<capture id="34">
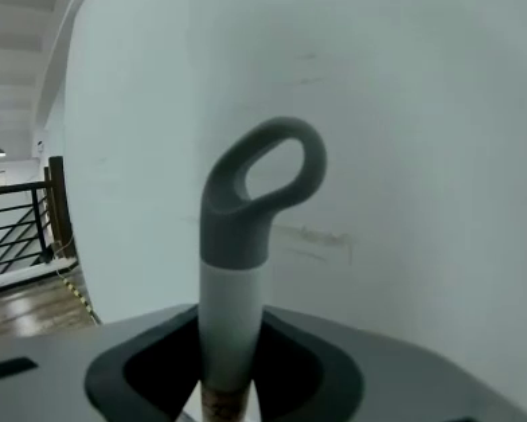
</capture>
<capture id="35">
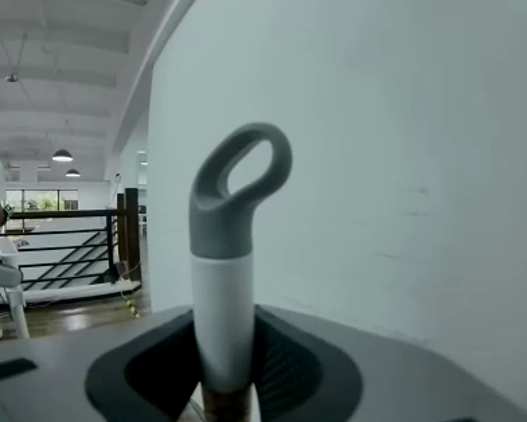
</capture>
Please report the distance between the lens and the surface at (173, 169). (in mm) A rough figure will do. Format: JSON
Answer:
{"result_mm": 828}
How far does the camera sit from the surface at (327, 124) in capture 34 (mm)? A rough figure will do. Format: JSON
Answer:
{"result_mm": 201}
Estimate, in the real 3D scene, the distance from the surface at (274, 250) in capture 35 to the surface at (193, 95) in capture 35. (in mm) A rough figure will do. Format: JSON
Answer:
{"result_mm": 637}
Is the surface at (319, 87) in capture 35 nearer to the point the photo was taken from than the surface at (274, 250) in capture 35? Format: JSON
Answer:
{"result": true}
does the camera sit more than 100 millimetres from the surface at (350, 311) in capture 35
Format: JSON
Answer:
{"result": true}
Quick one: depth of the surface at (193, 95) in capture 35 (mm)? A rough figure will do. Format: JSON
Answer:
{"result_mm": 669}
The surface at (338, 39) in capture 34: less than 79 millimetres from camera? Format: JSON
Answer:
{"result": false}
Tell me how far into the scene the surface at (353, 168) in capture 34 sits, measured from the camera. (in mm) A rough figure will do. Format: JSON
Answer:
{"result_mm": 197}
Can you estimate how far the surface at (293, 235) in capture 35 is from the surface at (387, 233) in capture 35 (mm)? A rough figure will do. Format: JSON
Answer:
{"result_mm": 166}
